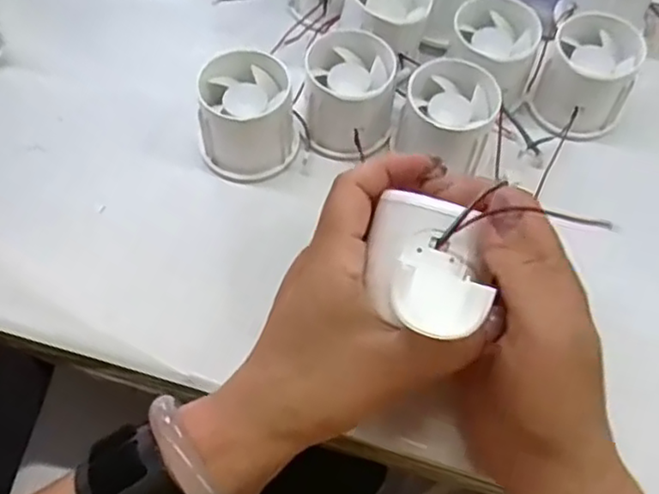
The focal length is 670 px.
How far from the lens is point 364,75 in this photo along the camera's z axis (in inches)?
15.06

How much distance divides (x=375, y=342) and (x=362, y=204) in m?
0.063

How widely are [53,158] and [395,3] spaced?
9.04 inches

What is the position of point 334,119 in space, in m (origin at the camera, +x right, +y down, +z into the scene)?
(0.003, -0.071, 0.374)

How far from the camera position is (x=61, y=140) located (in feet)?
1.364

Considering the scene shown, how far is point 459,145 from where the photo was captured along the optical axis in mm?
362

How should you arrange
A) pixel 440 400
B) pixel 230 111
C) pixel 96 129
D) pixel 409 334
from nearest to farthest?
pixel 409 334 → pixel 440 400 → pixel 230 111 → pixel 96 129

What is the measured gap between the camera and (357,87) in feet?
1.250

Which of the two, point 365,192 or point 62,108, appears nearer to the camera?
point 365,192

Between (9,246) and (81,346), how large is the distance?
72 millimetres

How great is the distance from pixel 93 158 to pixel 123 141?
0.067 ft

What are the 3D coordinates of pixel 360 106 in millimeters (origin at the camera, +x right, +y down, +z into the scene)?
(17, -77, 370)

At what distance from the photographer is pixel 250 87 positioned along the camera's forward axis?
0.374m

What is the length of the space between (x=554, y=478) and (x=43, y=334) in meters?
0.271

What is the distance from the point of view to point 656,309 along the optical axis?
0.361 m

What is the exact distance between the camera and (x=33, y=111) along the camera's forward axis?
420 millimetres

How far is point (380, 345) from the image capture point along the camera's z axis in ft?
0.860

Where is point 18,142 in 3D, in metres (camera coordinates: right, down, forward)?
(-0.191, -0.064, 0.412)

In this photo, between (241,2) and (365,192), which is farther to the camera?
(241,2)

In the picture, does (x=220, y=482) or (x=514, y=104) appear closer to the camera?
(x=220, y=482)

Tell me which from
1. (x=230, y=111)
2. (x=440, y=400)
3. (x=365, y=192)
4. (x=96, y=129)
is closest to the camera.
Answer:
(x=365, y=192)

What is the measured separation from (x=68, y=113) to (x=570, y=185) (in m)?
0.310

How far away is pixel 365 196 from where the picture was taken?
29.4 cm
